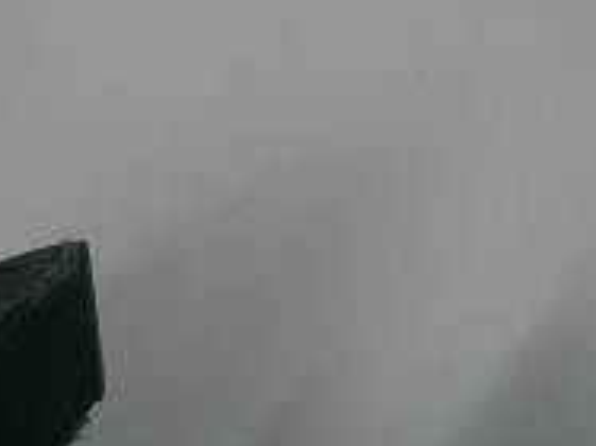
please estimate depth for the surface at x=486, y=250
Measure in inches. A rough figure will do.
6 in from the camera.
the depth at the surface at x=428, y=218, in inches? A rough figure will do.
Roughly 6 in from the viewpoint.
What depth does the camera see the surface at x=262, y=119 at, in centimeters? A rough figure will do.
18 cm.
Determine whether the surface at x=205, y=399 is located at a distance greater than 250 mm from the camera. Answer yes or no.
No.
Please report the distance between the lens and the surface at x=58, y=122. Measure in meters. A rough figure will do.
Roughly 0.18 m.
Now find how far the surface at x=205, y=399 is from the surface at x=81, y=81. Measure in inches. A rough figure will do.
Around 4 in.
